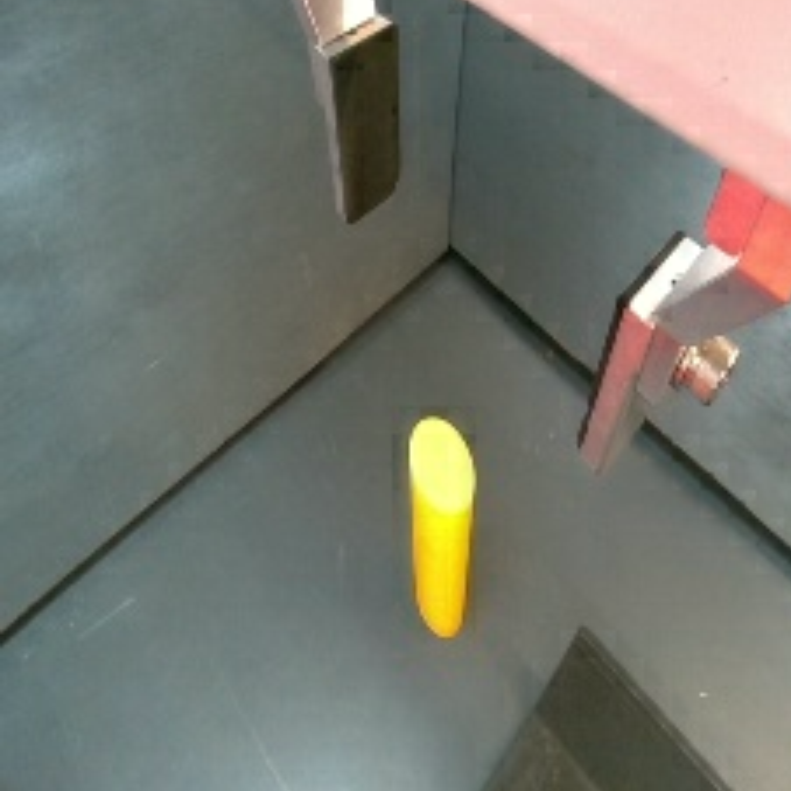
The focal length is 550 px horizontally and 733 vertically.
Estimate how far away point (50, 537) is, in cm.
28.6
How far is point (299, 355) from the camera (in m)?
0.354
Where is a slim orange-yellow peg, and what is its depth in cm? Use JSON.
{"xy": [442, 474], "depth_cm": 21.1}
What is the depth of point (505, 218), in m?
0.384
